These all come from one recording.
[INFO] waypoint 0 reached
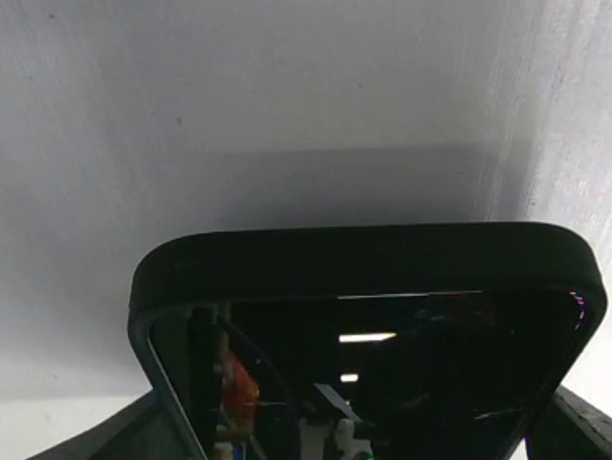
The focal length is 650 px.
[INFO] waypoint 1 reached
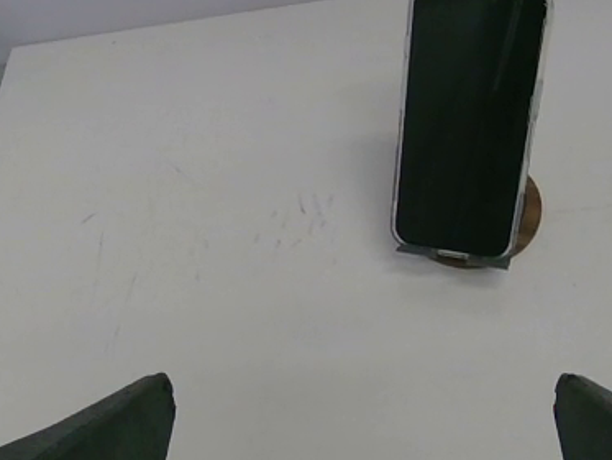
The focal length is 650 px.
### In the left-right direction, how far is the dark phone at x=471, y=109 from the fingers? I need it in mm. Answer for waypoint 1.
right: 57 mm

